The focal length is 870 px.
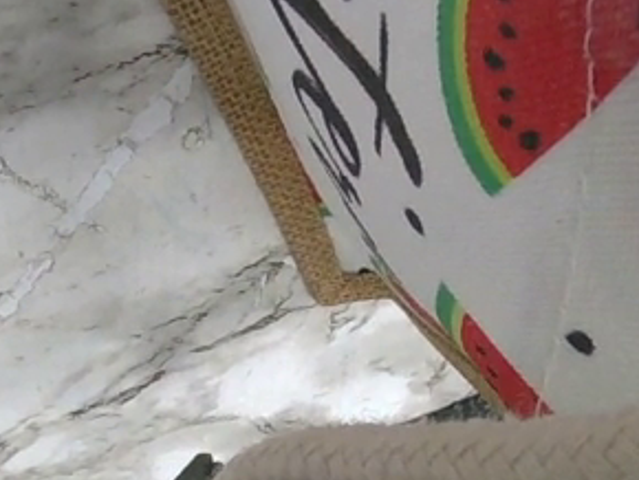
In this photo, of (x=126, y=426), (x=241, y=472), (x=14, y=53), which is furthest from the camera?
(x=126, y=426)

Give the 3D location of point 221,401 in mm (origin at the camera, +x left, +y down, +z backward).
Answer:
(32, 53, -276)

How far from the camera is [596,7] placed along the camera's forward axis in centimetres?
7.7

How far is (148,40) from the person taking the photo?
19.7 centimetres

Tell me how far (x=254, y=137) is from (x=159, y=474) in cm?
12.4

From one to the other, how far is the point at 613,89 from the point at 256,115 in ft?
0.468

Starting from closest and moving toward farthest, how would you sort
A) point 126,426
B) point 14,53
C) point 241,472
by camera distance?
point 241,472 → point 14,53 → point 126,426

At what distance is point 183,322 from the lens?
249mm

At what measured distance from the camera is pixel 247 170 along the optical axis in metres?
0.232

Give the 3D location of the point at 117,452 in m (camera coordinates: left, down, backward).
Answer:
(0.063, 0.066, -0.262)

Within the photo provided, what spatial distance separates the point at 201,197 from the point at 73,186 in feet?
0.118

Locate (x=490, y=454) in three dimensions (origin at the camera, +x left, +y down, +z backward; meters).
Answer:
(-0.014, 0.018, -0.072)

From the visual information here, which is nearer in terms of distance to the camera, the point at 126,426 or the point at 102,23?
the point at 102,23

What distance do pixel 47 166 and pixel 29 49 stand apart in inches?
1.08

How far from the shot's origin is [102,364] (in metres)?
0.240

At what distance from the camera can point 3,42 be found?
0.179m

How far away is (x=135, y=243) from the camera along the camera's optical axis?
224mm

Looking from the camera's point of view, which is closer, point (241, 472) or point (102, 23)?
point (241, 472)

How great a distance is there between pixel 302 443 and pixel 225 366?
0.593ft

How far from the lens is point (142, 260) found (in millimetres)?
228

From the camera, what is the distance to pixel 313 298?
270 millimetres
